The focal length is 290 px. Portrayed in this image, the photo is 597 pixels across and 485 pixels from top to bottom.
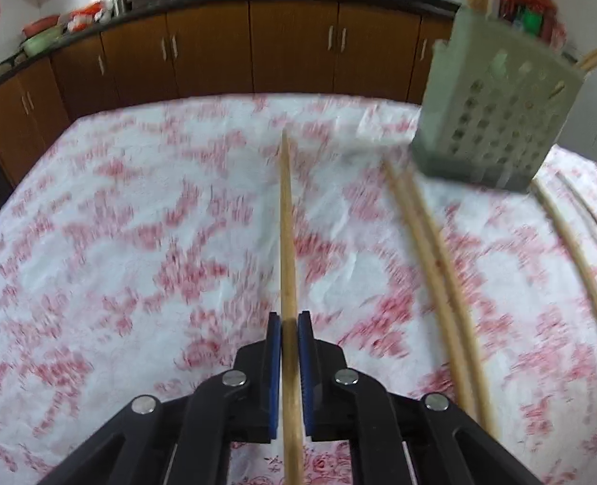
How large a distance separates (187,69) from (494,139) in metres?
1.357

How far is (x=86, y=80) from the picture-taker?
1056 mm

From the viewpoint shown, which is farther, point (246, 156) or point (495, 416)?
point (246, 156)

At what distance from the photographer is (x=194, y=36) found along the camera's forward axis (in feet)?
3.270

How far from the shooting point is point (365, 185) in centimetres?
20.8

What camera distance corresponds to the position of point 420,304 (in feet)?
0.475

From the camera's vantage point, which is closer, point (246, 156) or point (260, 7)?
point (246, 156)

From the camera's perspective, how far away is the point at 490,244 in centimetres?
17.5

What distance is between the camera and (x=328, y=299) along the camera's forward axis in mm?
146

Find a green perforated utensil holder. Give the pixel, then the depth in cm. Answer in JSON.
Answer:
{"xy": [494, 115], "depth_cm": 16.8}

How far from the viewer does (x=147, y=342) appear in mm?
124

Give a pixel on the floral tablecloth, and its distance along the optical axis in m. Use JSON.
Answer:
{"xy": [101, 272], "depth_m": 0.148}

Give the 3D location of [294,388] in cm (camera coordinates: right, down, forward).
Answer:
(-0.1, 5.8, 10.6)

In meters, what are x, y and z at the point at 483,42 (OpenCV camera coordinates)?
(0.119, -0.129, 0.125)

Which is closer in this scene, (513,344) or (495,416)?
(495,416)

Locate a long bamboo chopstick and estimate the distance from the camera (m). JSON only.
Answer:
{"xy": [287, 235], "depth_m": 0.159}

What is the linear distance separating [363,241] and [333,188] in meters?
0.050

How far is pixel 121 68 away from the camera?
1.053m

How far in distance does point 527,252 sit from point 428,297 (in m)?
0.109

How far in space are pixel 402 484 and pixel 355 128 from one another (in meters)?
0.277
